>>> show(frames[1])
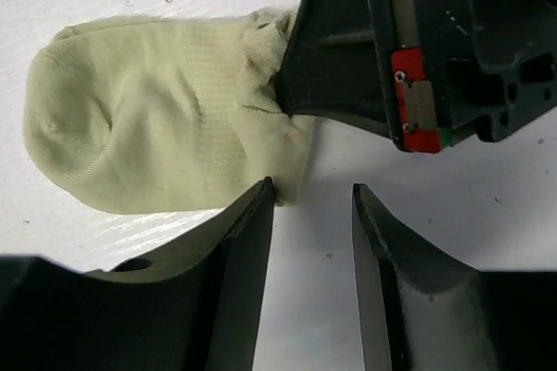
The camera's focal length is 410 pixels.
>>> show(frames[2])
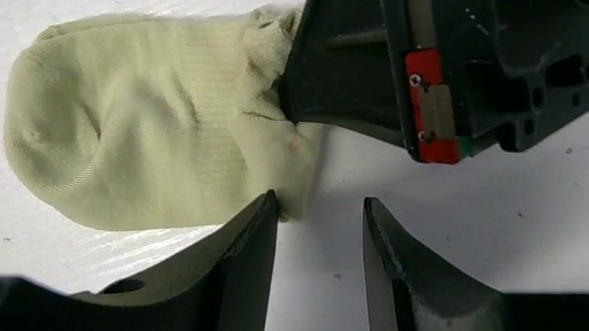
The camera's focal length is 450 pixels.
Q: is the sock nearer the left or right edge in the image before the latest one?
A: left
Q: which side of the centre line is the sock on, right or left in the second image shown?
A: left
